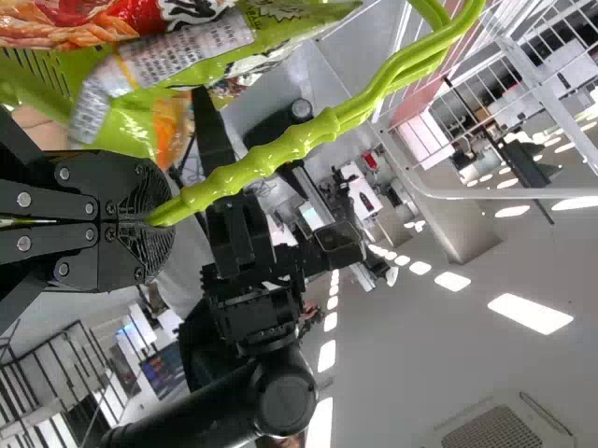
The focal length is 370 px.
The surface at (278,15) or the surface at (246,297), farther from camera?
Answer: The surface at (246,297).
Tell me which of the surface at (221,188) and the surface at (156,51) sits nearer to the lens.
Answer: The surface at (221,188).
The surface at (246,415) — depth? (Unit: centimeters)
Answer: 38.7 cm.
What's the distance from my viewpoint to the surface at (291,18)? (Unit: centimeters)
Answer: 22.7 cm.
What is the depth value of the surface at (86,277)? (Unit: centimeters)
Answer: 14.7 cm.
